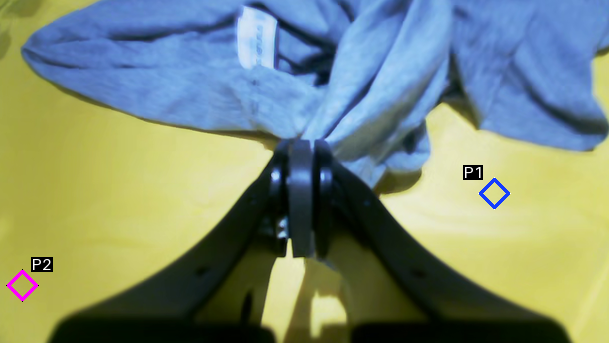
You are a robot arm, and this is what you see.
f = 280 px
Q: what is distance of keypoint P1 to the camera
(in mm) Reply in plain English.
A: Seen from the camera, keypoint P1 lies at a depth of 221 mm.
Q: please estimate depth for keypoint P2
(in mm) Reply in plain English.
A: In camera coordinates, keypoint P2 has a depth of 213 mm.
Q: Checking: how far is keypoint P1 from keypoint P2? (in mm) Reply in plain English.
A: A straight line from keypoint P1 to keypoint P2 would be 380 mm long.
